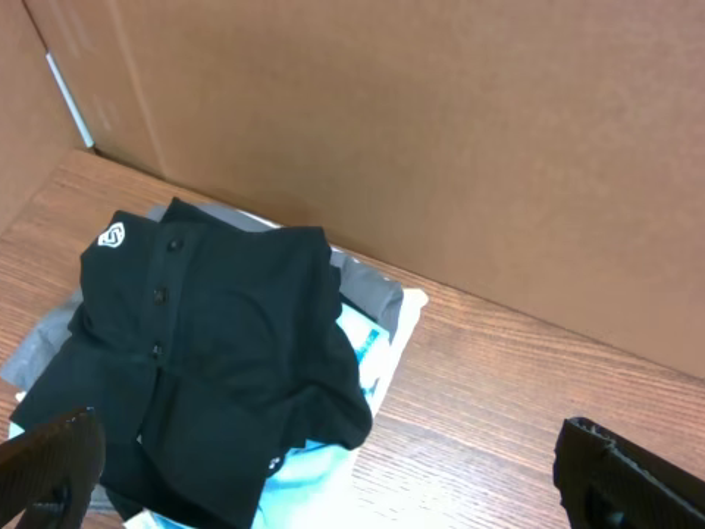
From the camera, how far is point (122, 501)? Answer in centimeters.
31.3
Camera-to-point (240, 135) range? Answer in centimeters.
44.9
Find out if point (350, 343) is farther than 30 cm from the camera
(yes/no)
yes
